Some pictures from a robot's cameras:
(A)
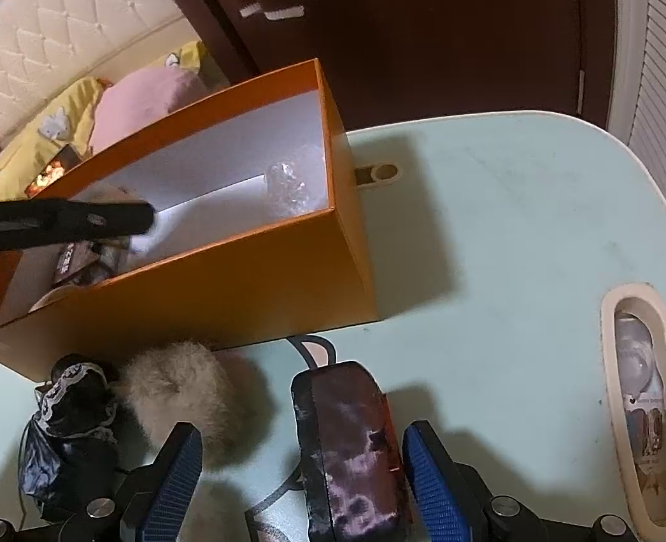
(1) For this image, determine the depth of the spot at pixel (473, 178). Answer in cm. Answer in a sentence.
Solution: In camera coordinates, the spot at pixel (473, 178) has a depth of 20.2 cm.
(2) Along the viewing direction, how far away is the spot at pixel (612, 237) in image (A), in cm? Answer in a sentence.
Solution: The depth of the spot at pixel (612, 237) in image (A) is 15.7 cm.
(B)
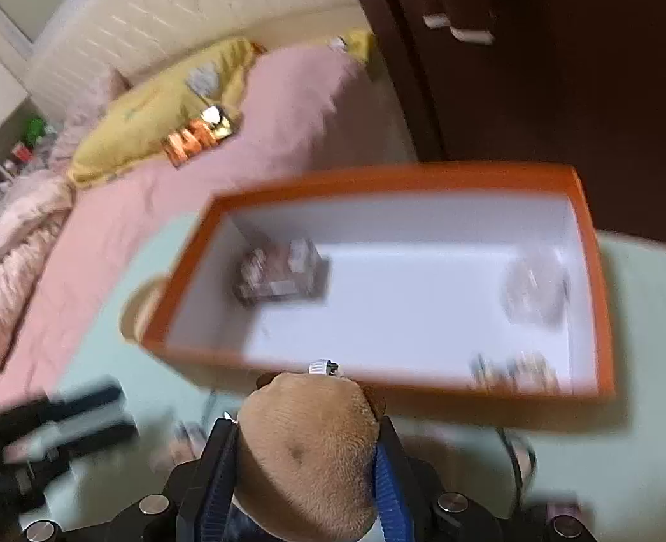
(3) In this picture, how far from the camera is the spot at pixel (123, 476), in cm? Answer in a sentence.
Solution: Relative to the camera, the spot at pixel (123, 476) sits at a depth of 22.6 cm.
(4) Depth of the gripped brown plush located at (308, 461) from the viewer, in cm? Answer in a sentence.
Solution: Looking through the camera, the gripped brown plush located at (308, 461) is about 9.3 cm away.
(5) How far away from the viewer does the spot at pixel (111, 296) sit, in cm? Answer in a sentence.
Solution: The photo places the spot at pixel (111, 296) at a depth of 36.9 cm.
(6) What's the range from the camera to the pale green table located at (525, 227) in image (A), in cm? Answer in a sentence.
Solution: The distance between the camera and the pale green table located at (525, 227) in image (A) comes out to 17.5 cm.
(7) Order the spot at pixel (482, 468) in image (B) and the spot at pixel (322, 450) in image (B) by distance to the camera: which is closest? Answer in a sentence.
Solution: Checking the spot at pixel (482, 468) in image (B) against the spot at pixel (322, 450) in image (B), the one with less depth is the spot at pixel (322, 450) in image (B).
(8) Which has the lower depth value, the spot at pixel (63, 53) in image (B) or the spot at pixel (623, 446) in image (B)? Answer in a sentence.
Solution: Of the spot at pixel (623, 446) in image (B) and the spot at pixel (63, 53) in image (B), the one nearer the lens is the spot at pixel (623, 446) in image (B).
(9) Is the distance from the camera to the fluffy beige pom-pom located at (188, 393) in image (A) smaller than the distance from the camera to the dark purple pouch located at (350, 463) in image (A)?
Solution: no
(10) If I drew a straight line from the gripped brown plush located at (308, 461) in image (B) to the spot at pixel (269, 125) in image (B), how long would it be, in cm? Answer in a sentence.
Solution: A string stretched from the gripped brown plush located at (308, 461) in image (B) to the spot at pixel (269, 125) in image (B) would measure 63.8 cm.
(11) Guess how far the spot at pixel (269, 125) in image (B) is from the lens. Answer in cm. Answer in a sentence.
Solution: The spot at pixel (269, 125) in image (B) lies at roughly 64.4 cm from the camera.
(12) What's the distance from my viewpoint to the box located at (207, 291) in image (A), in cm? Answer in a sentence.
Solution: The box located at (207, 291) in image (A) appears at a camera distance of 14.5 cm.
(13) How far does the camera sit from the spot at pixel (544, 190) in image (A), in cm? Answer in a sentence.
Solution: The range from the camera to the spot at pixel (544, 190) in image (A) is 18.4 cm.
